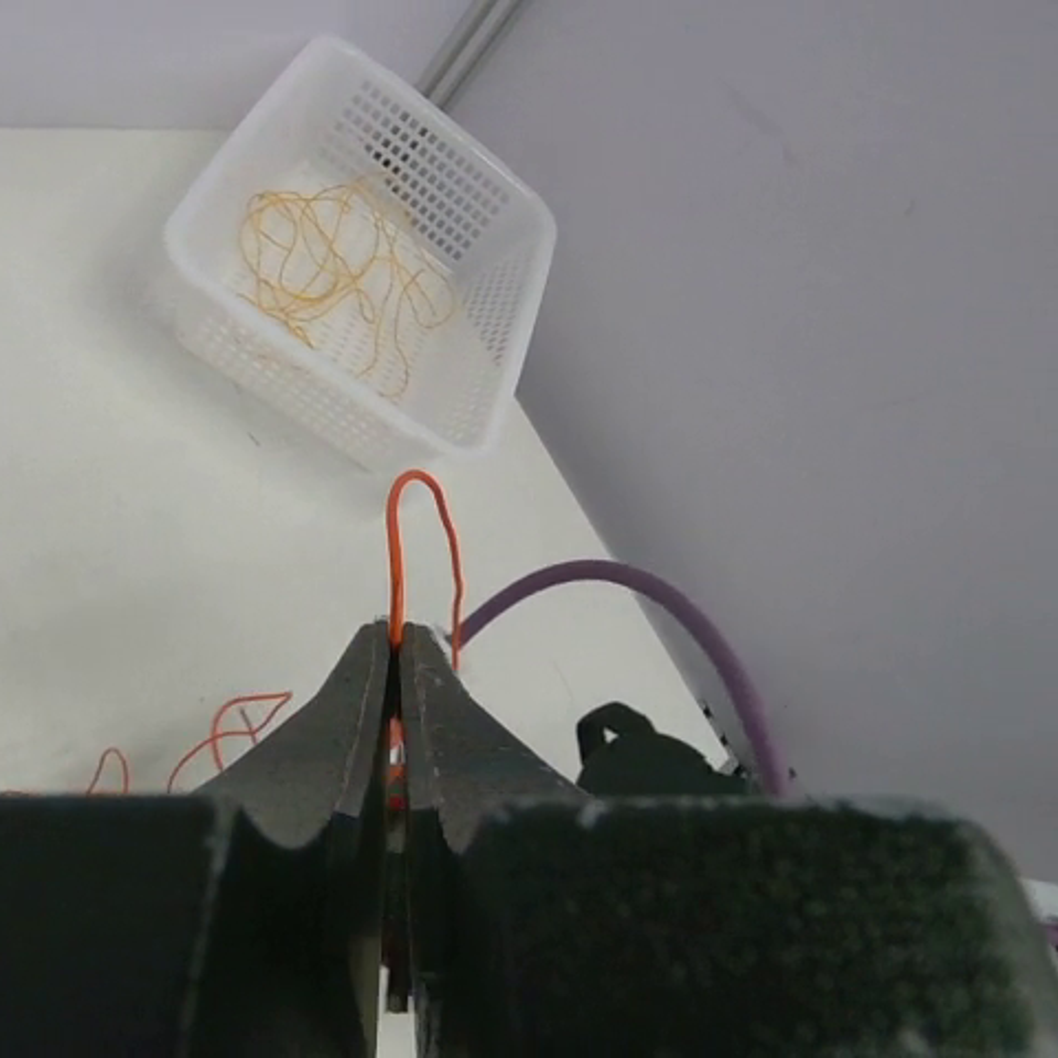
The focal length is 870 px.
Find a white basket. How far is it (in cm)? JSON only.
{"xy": [338, 120], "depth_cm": 77.1}
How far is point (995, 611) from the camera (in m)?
0.656
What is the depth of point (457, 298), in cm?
81.4
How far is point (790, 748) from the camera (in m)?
0.811
